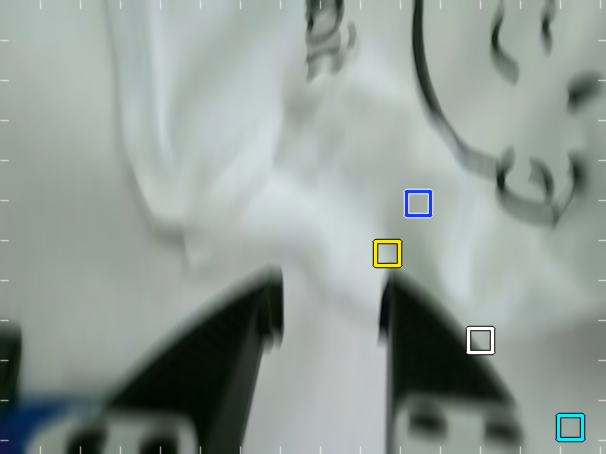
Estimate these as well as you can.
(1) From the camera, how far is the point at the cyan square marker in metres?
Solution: 0.190
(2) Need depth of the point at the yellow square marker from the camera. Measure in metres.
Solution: 0.159
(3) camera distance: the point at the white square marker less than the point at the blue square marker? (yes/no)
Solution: no
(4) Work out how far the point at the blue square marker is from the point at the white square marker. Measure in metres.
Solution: 0.068
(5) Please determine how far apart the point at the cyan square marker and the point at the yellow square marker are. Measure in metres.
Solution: 0.123
